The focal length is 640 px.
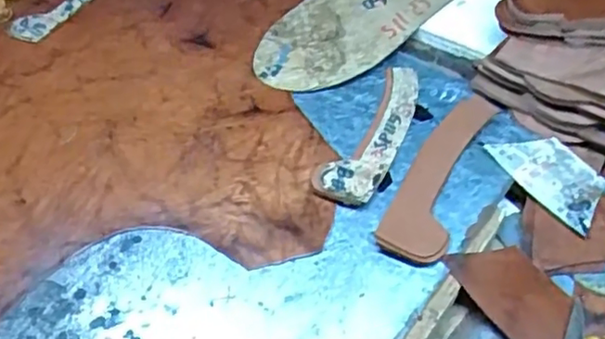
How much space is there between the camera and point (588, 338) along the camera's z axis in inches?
20.01

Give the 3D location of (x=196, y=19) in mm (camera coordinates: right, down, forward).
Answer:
(-132, -186, 788)

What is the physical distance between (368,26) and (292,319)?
0.386 meters

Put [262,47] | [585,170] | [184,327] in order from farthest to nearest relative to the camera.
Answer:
[262,47] → [585,170] → [184,327]

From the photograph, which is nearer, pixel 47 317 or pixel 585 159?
pixel 47 317

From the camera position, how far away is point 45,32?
2.559 feet

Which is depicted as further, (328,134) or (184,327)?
(328,134)

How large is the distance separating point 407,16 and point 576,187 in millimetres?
291

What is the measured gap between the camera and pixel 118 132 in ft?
2.128

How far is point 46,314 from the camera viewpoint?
512 mm

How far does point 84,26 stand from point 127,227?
13.21 inches

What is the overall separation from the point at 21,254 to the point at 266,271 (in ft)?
0.699

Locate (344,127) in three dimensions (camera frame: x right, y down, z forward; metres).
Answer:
(0.044, -0.044, 0.661)

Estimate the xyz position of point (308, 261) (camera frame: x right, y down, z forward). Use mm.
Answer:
(5, 79, 544)

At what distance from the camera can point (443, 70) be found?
719 millimetres

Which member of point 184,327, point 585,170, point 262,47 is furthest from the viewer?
point 262,47

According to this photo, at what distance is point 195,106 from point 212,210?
145mm

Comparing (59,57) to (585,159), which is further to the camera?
(59,57)

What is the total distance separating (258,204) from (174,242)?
0.084 metres

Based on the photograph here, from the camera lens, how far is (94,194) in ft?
1.959

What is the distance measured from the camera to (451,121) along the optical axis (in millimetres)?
658

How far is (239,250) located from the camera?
0.555 meters

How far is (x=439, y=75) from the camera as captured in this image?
0.714 m
